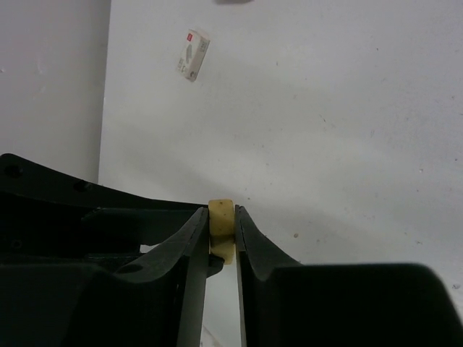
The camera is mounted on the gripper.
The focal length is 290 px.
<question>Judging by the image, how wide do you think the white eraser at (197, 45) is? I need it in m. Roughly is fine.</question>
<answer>0.03</answer>
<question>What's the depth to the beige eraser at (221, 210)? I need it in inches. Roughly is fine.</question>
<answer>6</answer>
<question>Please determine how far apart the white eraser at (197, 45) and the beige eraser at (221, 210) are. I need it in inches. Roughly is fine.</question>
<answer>11</answer>
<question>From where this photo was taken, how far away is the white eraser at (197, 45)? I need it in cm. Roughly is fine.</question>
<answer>35</answer>
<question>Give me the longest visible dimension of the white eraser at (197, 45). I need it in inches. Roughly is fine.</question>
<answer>2</answer>
